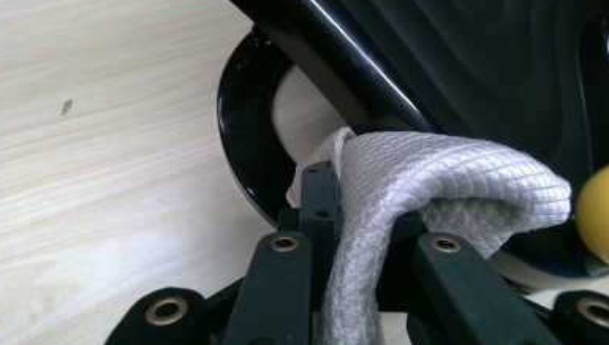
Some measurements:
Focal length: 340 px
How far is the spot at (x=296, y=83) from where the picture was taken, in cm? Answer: Roughly 29.2 cm.
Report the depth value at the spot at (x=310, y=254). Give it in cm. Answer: Roughly 7.1 cm.
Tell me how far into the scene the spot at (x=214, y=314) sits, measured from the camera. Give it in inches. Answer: Roughly 2.6 in.
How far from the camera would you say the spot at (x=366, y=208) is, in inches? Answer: Roughly 3.1 in.
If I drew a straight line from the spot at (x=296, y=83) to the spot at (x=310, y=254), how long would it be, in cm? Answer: Roughly 24.0 cm.
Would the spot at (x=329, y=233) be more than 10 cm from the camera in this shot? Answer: No.
